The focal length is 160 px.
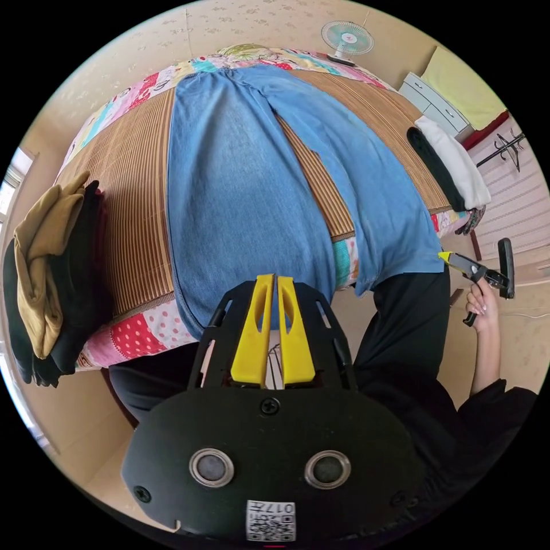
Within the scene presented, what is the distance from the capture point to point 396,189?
267mm

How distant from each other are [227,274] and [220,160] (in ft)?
0.68

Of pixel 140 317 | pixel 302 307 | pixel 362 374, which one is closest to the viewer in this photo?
pixel 302 307

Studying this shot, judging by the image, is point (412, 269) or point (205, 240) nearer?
point (205, 240)

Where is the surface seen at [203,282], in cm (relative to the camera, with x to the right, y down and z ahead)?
(-9.7, 0.2, 20.3)

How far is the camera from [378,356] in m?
0.29

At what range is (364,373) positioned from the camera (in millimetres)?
273

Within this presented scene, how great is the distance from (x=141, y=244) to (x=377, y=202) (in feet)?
1.40

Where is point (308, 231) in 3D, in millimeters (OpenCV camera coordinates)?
(44, -68, 218)

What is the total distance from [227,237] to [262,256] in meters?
0.06

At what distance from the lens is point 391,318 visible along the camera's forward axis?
1.023 feet

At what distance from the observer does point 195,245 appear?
20.3 centimetres

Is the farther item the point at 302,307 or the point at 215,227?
the point at 215,227

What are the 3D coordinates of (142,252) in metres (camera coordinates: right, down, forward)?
(-0.216, -0.044, 0.204)

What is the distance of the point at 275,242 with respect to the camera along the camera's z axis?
0.715 ft

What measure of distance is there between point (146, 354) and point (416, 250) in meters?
0.59

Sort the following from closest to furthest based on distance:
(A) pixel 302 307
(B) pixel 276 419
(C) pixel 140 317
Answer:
(B) pixel 276 419 → (A) pixel 302 307 → (C) pixel 140 317

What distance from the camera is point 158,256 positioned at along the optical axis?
206 millimetres

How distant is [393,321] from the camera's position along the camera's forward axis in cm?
30.6

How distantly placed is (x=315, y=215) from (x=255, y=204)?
0.09 m

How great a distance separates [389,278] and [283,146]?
0.38 meters

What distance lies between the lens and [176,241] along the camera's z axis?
197 millimetres
